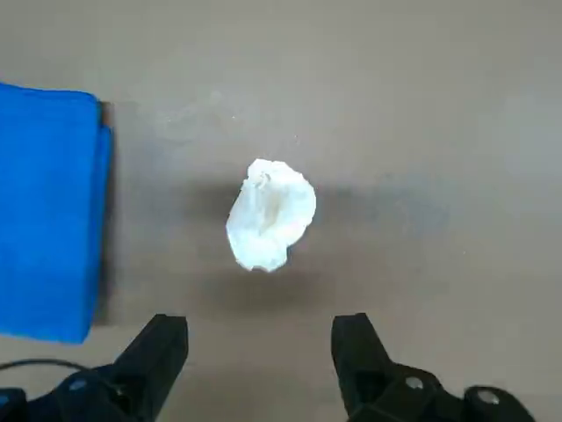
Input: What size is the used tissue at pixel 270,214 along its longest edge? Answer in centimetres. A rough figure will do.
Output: 8 cm.
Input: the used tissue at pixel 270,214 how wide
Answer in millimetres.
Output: 59 mm.
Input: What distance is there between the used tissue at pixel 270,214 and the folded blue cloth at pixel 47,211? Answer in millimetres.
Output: 158 mm.
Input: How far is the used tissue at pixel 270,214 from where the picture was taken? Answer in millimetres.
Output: 256 mm.
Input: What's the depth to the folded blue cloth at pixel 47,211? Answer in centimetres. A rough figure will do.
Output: 24 cm.
